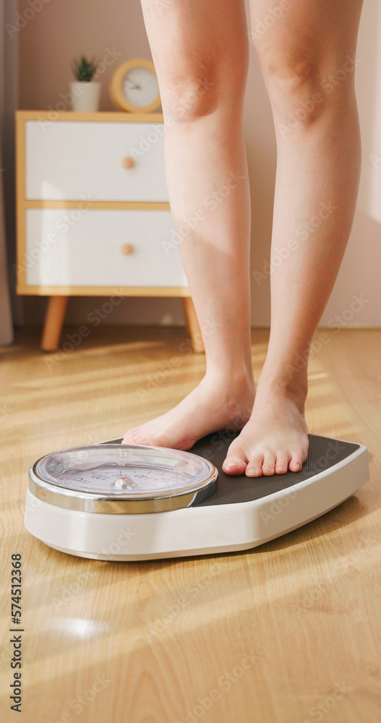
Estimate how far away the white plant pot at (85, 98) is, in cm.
198.4
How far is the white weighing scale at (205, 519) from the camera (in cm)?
75.6
